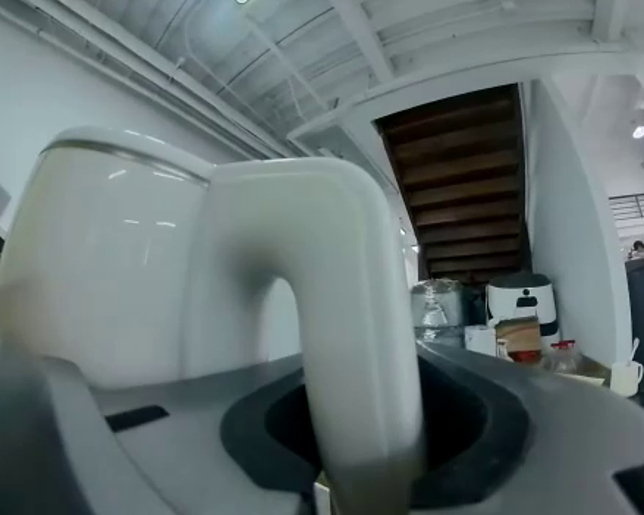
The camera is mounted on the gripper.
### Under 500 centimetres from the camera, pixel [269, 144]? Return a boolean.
True

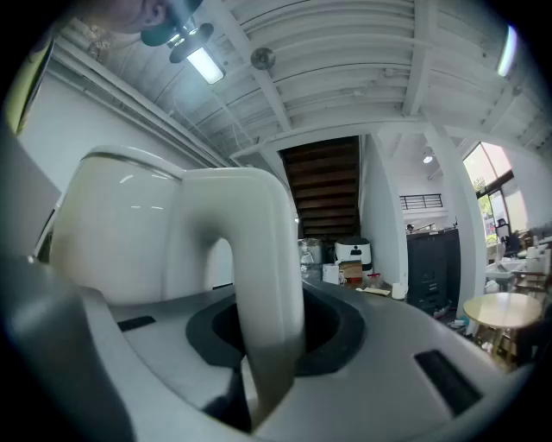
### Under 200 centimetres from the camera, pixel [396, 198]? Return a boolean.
True

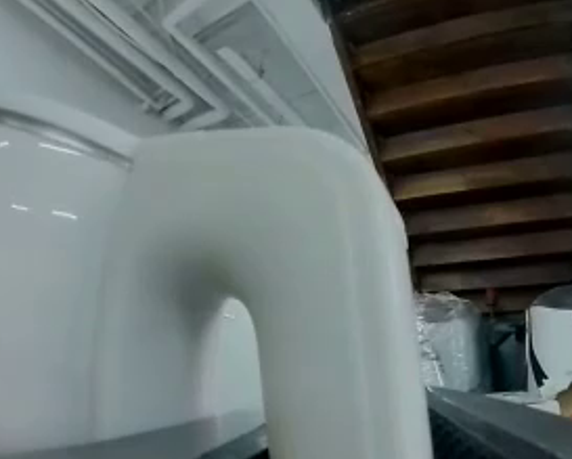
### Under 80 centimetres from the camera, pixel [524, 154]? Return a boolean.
False

